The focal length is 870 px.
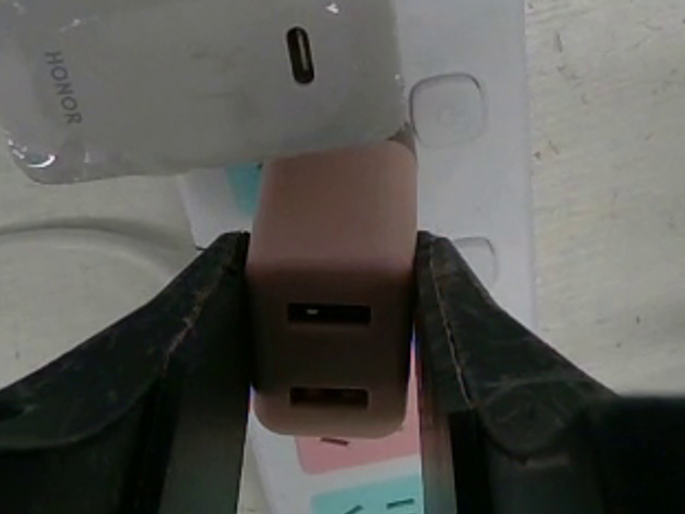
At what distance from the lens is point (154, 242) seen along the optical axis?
0.750ft

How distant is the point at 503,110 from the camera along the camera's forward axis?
0.184m

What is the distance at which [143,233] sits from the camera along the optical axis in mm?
227

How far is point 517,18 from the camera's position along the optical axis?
0.564 feet

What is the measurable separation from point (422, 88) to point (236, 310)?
86 millimetres

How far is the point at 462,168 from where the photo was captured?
190 mm

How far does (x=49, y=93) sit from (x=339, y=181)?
0.154ft

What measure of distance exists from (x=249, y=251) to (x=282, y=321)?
12 mm

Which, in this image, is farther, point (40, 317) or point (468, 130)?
point (40, 317)

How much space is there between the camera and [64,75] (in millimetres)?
112

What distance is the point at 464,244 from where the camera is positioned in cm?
20.2

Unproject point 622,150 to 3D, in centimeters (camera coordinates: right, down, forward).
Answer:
(7.5, -2.9, 22.7)

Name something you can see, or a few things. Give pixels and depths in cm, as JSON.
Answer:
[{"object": "pink plug", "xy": [330, 282], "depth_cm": 12.8}]

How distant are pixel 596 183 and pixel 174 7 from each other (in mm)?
155

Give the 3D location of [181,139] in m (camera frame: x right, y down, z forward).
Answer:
(-0.022, -0.016, 0.118)

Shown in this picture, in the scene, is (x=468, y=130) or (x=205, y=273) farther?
(x=468, y=130)

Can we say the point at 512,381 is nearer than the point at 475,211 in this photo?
Yes

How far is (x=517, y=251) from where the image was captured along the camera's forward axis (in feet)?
0.675
